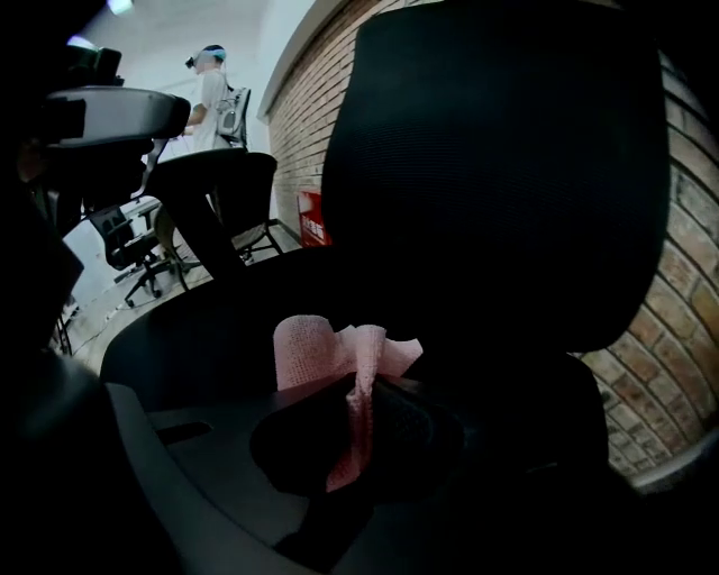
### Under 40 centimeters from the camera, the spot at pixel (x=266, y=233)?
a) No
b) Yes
a

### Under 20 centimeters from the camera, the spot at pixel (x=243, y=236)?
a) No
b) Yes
a

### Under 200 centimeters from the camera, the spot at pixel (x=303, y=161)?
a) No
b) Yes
b

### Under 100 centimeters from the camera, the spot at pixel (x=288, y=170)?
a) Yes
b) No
b

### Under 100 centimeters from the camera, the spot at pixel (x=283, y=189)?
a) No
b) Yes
a

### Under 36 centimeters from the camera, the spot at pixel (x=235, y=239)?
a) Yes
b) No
b

